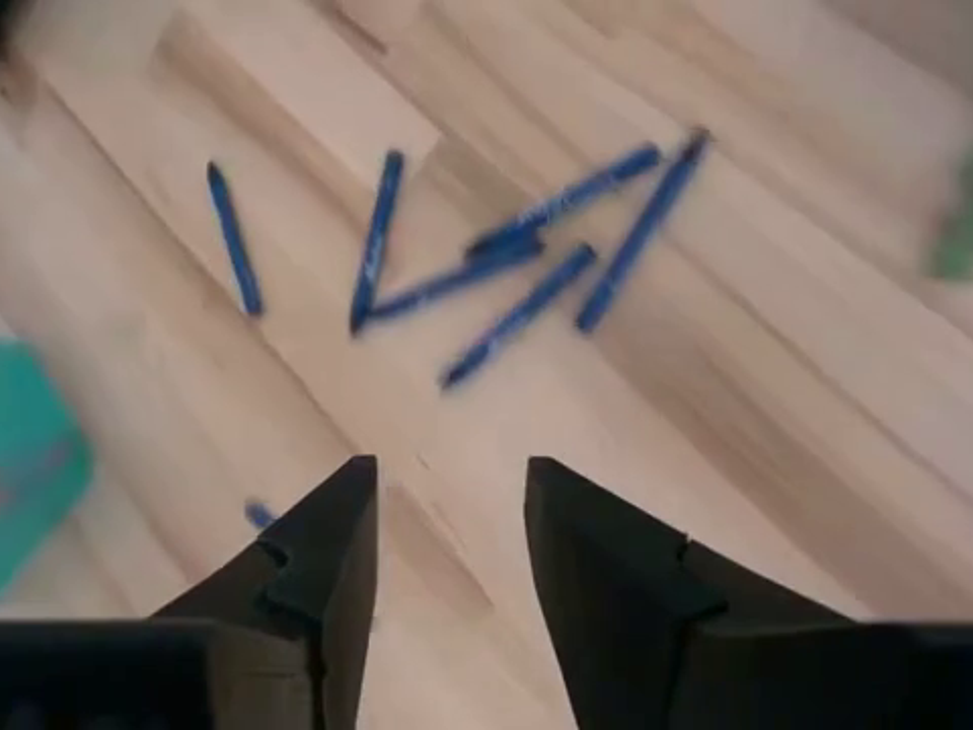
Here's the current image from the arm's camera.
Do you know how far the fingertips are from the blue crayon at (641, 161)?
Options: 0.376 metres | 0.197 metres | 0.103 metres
0.197 metres
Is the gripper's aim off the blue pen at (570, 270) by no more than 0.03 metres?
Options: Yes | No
No
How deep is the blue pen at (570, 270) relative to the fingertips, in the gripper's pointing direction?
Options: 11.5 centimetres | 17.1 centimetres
17.1 centimetres
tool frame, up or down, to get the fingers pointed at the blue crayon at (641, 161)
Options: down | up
up
